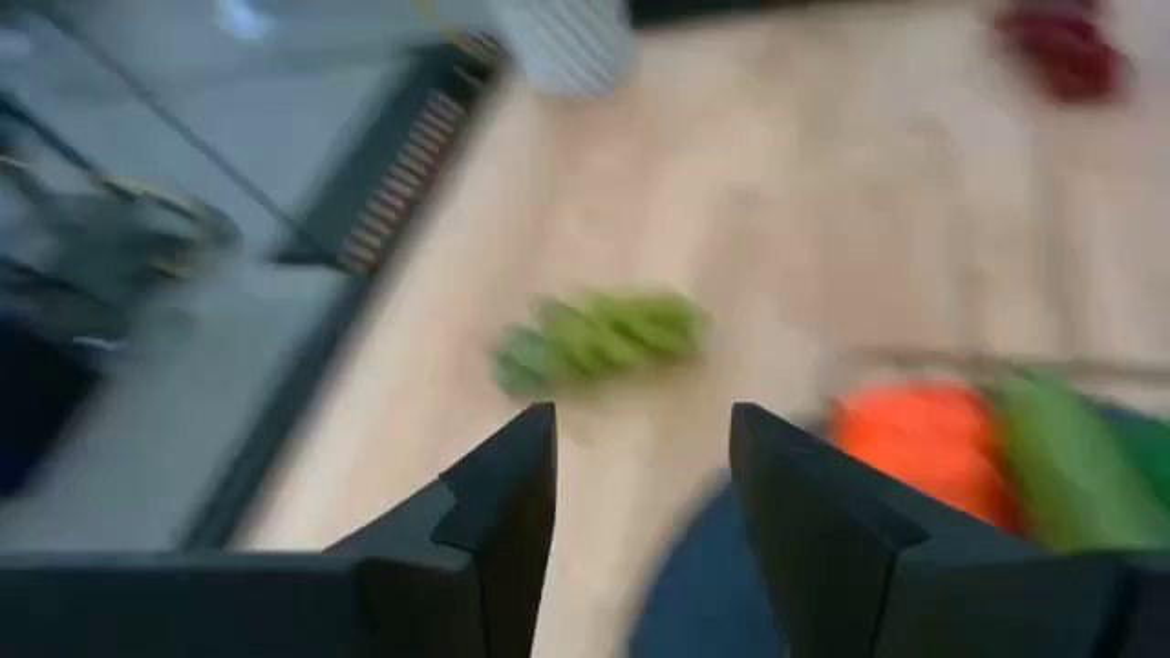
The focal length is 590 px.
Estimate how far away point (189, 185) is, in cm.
286.2
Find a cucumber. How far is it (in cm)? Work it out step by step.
Location: (1094, 510)
Edge pixels: (1022, 506), (1113, 443)
Size in pixels = sqrt((1113 - 1022)**2 + (506 - 443)**2) = 111 px
True size ~ 3.4 cm
Distance from the camera = focal length * true size / size in pixels = 590 * 3.4 / 111 = 18.1 cm
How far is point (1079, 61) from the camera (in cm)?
44.6
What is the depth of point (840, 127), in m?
0.52
